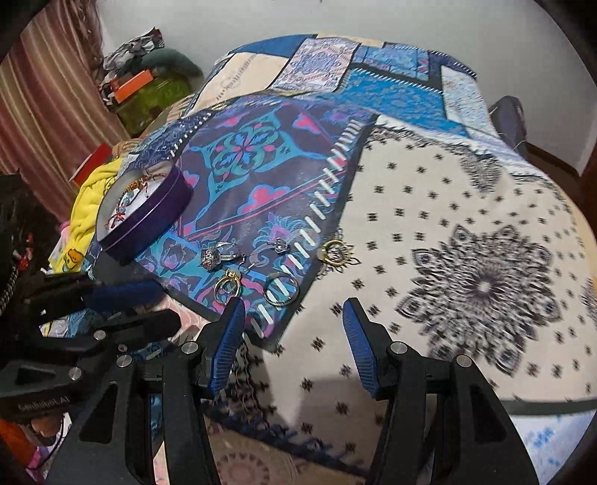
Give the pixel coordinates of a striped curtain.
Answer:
(41, 112)

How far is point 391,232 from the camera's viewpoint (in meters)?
0.145

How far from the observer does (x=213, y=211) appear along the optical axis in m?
0.176

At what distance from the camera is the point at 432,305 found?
11.0 cm

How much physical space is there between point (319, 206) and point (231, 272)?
0.076 meters

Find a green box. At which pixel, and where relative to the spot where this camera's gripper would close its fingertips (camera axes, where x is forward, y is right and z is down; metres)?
(157,97), offset (0.974, -0.893, -1.032)

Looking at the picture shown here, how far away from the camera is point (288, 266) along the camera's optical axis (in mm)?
148

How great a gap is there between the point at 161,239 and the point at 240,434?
0.155 m

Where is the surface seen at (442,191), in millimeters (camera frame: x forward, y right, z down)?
(141, 113, -41)

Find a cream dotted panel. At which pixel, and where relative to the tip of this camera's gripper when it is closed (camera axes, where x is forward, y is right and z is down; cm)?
(466, 261), offset (-1.6, 10.9, -2.7)

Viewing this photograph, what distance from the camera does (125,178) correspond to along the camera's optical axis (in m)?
0.195

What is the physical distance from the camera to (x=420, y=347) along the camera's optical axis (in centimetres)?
9.7

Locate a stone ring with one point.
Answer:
[213, 256]

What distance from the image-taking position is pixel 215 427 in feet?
0.288

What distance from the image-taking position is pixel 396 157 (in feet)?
0.514

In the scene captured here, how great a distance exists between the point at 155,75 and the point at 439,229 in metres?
1.725

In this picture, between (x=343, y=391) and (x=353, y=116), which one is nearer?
(x=343, y=391)

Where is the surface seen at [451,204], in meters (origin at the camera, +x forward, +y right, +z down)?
(0.137, 0.118, -0.031)

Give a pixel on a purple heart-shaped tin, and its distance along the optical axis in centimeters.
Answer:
(149,220), 16.1 centimeters

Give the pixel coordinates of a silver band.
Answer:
(281,290)

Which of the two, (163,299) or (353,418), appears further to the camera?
(163,299)

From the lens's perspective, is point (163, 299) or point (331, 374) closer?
point (331, 374)

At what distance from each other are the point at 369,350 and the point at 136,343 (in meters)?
0.106
